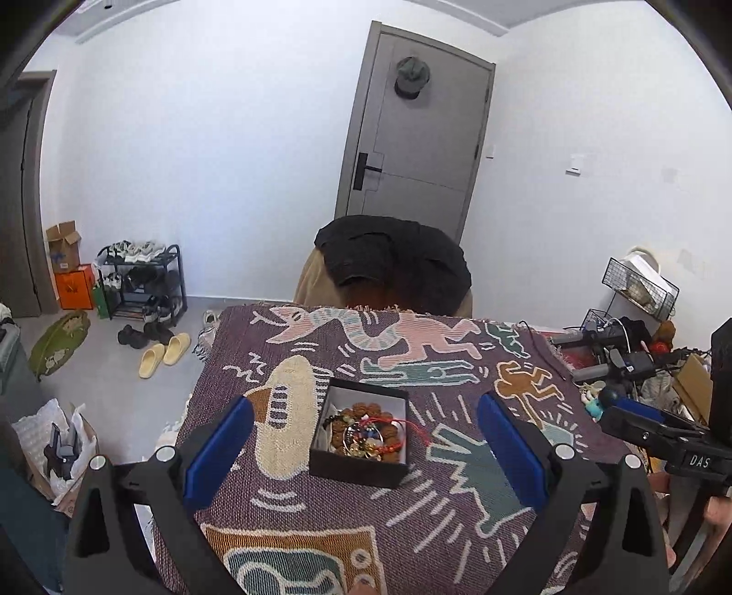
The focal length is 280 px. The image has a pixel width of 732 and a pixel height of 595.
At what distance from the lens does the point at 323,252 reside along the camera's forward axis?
737 mm

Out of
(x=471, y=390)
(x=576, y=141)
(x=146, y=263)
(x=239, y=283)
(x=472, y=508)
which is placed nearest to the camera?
(x=472, y=508)

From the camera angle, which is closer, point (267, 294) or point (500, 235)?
point (500, 235)

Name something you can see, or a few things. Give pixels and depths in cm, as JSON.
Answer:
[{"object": "patterned purple table cloth", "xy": [320, 527], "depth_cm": 23.3}, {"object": "small open black box", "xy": [359, 465], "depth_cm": 26.5}, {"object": "shoe rack", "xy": [144, 282], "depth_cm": 143.2}, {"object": "black garment", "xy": [394, 261], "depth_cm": 80.8}]

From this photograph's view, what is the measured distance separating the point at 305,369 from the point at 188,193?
1648mm

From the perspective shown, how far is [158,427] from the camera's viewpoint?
96.1 centimetres

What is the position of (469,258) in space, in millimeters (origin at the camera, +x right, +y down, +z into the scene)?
(704, -375, 1804)

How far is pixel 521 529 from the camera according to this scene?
0.768ft

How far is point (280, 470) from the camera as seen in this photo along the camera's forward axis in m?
0.286

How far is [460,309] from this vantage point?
0.832 metres

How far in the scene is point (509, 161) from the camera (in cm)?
133.5

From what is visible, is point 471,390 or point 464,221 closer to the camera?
point 471,390

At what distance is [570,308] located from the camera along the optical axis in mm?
980

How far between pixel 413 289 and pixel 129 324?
1886 millimetres

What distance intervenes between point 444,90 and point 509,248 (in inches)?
44.21

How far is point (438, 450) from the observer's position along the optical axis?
348 millimetres

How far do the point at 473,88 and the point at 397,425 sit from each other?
81.36 inches

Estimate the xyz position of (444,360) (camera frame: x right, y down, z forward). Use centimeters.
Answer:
(15.5, 9.3, 53.5)
